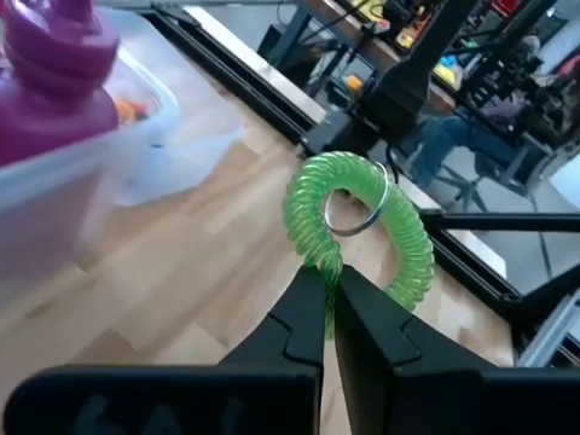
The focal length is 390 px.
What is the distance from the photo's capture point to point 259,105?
60.1 cm

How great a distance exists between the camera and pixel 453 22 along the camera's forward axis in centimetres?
49.4

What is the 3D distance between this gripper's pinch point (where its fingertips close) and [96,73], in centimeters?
15.7

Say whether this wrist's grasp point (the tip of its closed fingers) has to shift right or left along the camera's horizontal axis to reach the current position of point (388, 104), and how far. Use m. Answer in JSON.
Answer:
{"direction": "right", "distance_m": 0.121}

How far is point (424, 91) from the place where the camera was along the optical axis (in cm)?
51.6

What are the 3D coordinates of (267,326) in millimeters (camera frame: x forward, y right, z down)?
(70, -4, 19)

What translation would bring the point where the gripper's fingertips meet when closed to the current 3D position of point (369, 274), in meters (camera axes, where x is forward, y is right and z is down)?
(0.377, 0.088, 0.051)

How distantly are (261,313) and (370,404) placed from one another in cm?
30.2

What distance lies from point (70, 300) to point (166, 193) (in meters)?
0.14

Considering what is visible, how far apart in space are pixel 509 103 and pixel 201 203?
1.59m

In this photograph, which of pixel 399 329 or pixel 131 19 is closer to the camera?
pixel 399 329

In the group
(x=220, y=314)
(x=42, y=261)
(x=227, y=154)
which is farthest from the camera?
(x=227, y=154)

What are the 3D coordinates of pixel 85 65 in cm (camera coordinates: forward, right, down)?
(18.0, -9.5, -7.0)

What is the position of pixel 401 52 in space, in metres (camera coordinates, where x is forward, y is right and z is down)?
(1.498, 0.428, -0.631)

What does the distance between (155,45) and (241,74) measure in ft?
0.69

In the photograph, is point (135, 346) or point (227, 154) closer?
point (135, 346)

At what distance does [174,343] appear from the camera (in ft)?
0.98

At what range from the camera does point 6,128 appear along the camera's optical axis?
0.18 m

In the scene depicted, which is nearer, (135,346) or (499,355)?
(135,346)

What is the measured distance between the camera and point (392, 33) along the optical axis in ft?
4.79

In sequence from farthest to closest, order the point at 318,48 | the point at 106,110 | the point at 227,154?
the point at 318,48
the point at 227,154
the point at 106,110

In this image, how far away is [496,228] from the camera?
0.54 m

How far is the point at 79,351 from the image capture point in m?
0.26

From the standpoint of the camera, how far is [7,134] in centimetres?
18.6

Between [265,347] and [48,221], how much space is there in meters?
0.21

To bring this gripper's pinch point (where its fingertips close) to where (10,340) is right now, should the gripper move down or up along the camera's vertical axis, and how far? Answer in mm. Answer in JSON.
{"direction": "down", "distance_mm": 58}

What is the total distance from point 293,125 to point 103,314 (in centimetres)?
41.5
